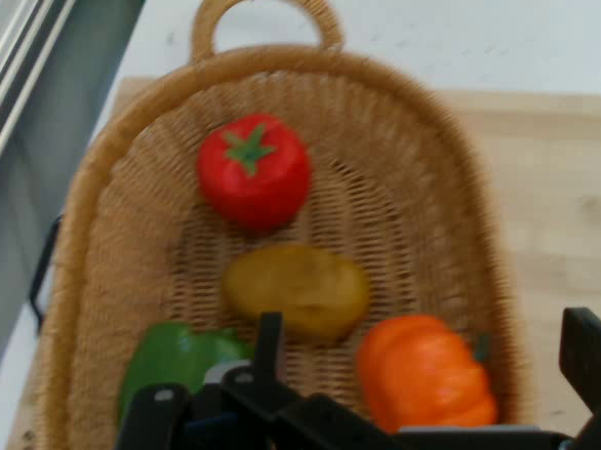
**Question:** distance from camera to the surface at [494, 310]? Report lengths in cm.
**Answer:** ~34.0 cm

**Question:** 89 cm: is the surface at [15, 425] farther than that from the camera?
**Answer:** no

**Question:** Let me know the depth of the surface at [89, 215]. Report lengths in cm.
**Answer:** ~40.5 cm

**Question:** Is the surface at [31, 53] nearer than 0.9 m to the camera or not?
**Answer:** yes

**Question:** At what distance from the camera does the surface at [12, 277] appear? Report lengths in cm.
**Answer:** ~74.5 cm

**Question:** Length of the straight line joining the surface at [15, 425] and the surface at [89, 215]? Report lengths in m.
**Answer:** ~0.148 m

